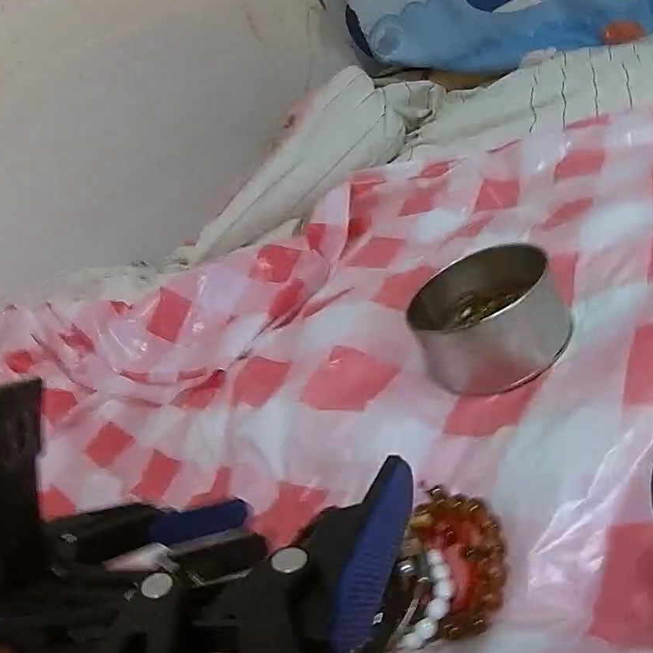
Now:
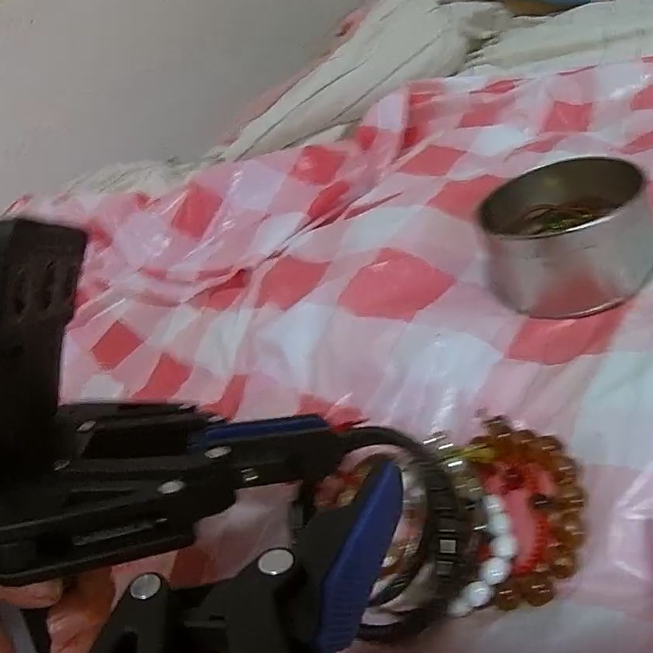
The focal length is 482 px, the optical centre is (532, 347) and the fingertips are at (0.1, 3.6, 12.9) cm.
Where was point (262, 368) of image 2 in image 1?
[243, 460]
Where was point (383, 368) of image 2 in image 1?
[343, 454]
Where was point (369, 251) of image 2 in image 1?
[324, 350]
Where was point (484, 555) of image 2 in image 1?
[428, 598]
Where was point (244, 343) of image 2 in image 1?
[224, 438]
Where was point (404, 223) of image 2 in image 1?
[351, 321]
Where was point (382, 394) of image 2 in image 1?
[343, 476]
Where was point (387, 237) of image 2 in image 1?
[338, 335]
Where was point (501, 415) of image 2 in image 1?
[439, 484]
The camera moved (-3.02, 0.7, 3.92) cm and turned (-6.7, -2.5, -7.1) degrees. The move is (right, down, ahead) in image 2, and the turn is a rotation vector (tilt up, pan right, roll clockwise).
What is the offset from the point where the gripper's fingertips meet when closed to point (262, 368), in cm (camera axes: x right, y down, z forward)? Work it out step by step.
Same point in image 1: (243, 460)
Lens distortion: too large to triangulate
Depth ≈ 26.5 cm
Right of the camera ≈ -16.7 cm
Down from the camera ≈ 1.3 cm
From the fingertips = (right, down, depth) - fingertips = (-16.7, 1.3, 26.5) - (0.1, 3.6, 12.9) = (-16.8, -2.3, 13.6) cm
Would the fingertips close on that exact spot? no
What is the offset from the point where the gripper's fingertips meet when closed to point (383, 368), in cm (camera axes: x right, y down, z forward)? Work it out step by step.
Same point in image 1: (343, 454)
Lens distortion: too large to triangulate
Depth ≈ 23.6 cm
Right of the camera ≈ -7.5 cm
Down from the camera ≈ 1.1 cm
From the fingertips = (right, down, depth) - fingertips = (-7.5, 1.1, 23.6) - (0.1, 3.6, 12.9) = (-7.6, -2.5, 10.7) cm
Would the fingertips close on that exact spot? no
